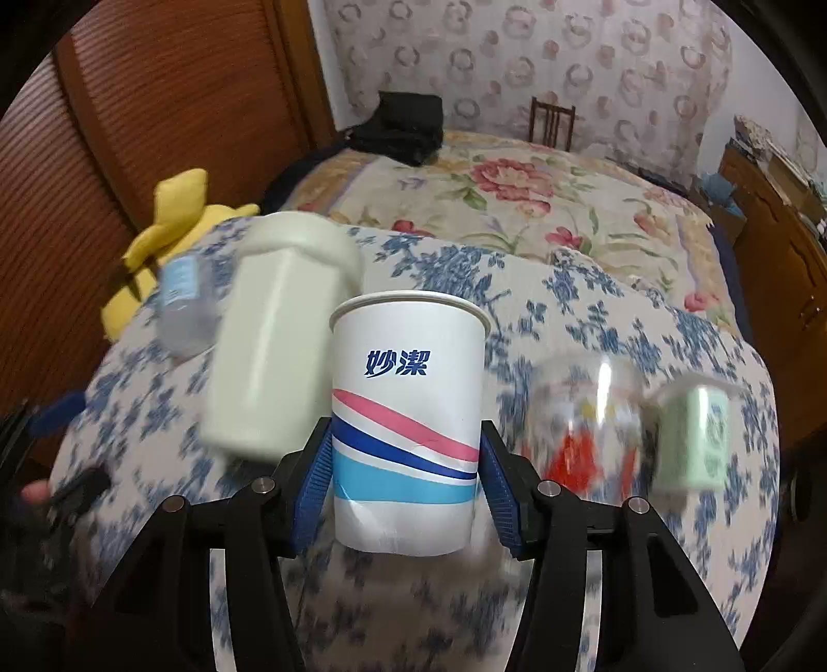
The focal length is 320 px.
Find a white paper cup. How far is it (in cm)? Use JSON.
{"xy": [409, 353], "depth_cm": 9.9}
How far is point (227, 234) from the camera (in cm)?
32.8
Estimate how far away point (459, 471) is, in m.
0.094
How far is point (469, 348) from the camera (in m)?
0.107
